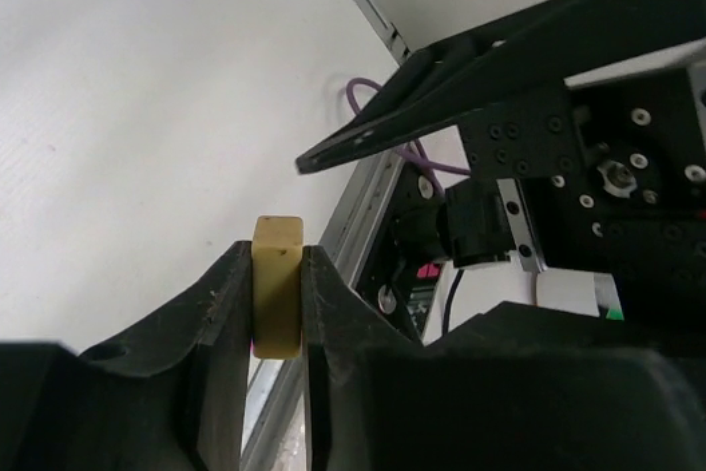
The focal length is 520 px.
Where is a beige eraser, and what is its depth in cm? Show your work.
Location: (278, 236)
Opposite edges: (277, 217), (277, 357)
Size in pixels = 357 - 217 = 140 px
Actual size ≈ 3.7 cm
Distance = focal length * actual size / size in pixels = 520 * 3.7 / 140 = 13.7 cm
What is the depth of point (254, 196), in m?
0.44
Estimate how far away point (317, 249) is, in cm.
13.6
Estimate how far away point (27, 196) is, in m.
0.32
